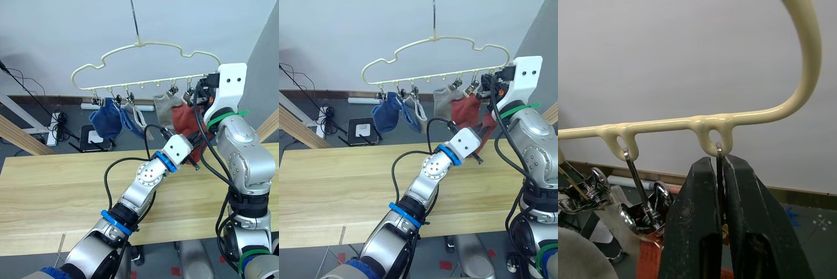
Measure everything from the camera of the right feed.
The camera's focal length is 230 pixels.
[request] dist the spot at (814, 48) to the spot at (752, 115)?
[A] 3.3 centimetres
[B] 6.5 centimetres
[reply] [A] 3.3 centimetres
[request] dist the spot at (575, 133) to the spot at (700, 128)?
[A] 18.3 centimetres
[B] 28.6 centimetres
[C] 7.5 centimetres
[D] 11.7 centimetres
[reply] [C] 7.5 centimetres
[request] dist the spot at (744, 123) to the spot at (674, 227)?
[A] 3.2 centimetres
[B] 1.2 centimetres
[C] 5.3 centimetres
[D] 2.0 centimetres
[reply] [C] 5.3 centimetres
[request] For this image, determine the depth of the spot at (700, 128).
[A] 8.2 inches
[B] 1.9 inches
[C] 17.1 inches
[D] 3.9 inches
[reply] [D] 3.9 inches
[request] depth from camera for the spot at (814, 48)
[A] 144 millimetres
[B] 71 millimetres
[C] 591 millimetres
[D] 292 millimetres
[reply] [B] 71 millimetres
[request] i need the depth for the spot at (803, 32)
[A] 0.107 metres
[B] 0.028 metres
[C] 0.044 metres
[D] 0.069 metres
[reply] [D] 0.069 metres
